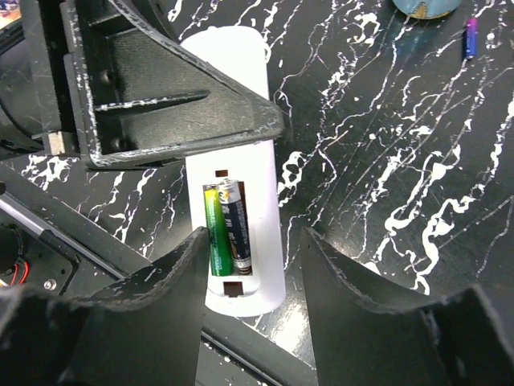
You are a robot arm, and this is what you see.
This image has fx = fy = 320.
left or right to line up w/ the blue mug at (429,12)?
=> right
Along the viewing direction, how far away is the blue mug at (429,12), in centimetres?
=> 34.7
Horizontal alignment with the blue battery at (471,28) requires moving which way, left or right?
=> right
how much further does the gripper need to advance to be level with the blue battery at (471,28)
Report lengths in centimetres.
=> 28.4
